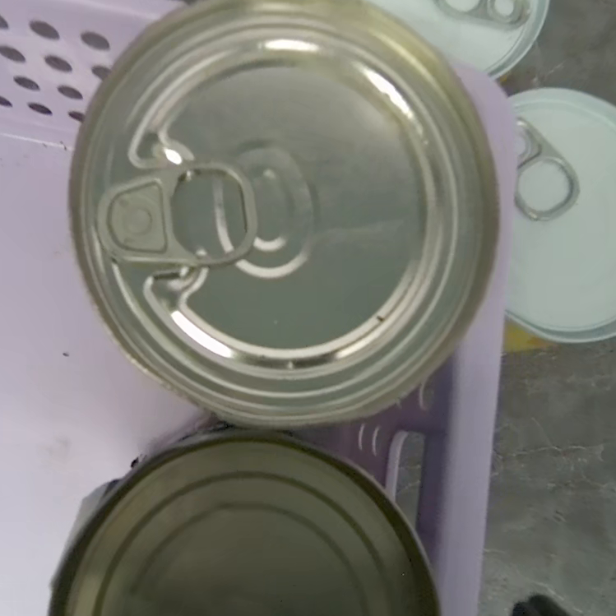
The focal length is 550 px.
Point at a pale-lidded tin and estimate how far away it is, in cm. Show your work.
Pixel: (289, 202)
Edge pixels: (72, 230), (495, 181)
Apparent size = √((495 - 72)² + (230 - 181)²) = 426 px
Real size ≈ 8.4 cm
Distance from the camera = focal length · real size / apparent size = 550 · 8.4 / 426 = 10.8 cm
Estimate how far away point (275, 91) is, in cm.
11.0
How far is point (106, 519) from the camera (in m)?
0.10
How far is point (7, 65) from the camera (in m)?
0.17
